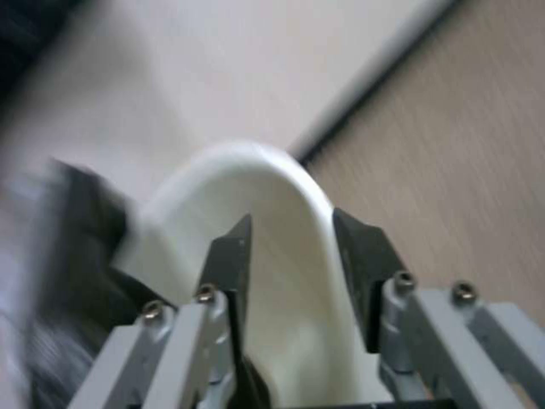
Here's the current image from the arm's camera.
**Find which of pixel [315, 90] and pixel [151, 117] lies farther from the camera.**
pixel [315, 90]

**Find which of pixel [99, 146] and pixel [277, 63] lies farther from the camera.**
pixel [277, 63]

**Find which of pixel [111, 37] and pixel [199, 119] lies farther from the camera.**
pixel [199, 119]

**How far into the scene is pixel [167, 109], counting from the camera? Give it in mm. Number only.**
436

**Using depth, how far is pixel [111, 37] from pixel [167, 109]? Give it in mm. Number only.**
103

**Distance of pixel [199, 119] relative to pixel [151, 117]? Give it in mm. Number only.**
75

